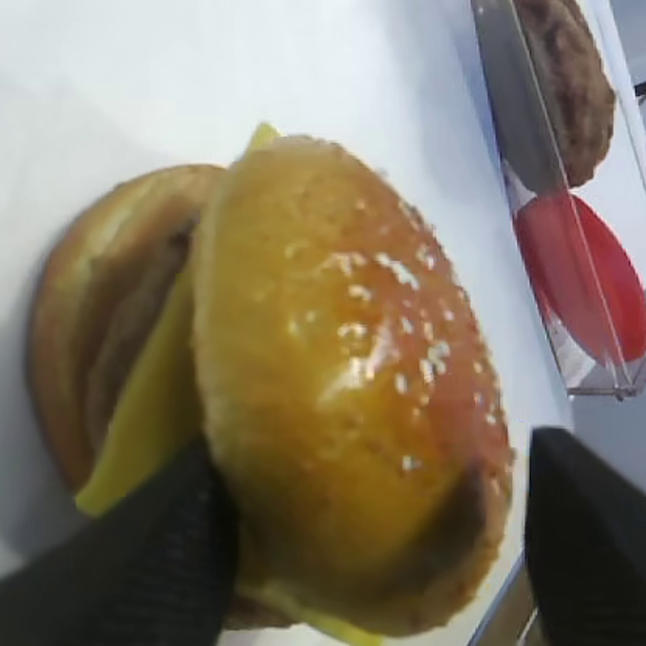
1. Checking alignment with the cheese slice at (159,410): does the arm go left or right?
left
